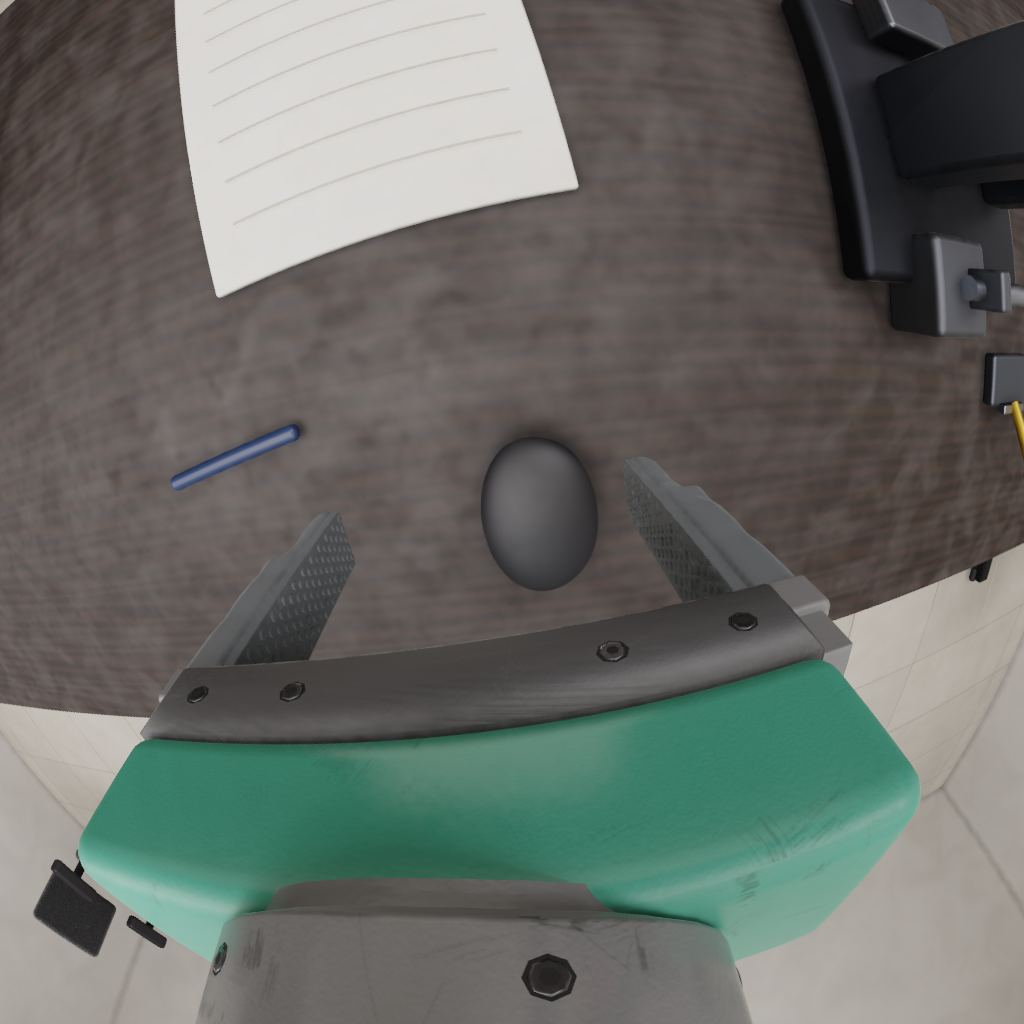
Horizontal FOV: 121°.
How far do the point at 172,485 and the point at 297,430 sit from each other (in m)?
0.13

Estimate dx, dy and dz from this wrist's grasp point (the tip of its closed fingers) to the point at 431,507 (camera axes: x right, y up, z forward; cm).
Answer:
(-5.2, 0.4, 19.4)

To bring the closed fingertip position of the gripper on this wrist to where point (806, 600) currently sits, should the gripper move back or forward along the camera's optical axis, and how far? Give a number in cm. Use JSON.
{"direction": "back", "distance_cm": 10.5}

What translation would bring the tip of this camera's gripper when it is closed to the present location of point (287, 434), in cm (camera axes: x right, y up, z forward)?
(-15.9, 5.9, 15.2)

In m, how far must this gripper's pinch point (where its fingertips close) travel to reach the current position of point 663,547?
0.07

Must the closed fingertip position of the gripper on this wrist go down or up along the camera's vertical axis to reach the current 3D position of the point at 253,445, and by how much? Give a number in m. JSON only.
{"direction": "up", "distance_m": 0.052}

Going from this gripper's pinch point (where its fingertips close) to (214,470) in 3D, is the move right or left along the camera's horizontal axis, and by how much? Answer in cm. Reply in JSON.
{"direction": "left", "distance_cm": 23.2}

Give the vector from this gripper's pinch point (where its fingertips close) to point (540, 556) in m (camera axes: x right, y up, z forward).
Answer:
(0.032, -0.033, 0.178)

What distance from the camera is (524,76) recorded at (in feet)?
0.81

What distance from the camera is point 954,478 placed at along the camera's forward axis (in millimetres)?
393

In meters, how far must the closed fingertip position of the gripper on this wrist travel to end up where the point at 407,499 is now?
0.20

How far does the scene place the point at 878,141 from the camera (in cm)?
23.1

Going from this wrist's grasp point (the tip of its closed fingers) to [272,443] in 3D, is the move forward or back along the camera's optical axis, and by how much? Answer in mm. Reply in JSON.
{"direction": "forward", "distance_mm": 154}

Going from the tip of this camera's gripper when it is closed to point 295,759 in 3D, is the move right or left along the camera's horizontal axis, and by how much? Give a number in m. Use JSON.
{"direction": "left", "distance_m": 0.018}

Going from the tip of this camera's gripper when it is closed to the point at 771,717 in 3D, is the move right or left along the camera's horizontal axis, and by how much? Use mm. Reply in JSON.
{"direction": "right", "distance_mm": 42}

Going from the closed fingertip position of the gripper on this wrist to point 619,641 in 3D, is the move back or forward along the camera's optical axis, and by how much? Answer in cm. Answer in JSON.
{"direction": "back", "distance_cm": 11.6}

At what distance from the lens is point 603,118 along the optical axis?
26.9cm

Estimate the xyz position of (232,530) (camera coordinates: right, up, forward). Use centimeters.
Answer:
(-24.5, -1.6, 37.9)
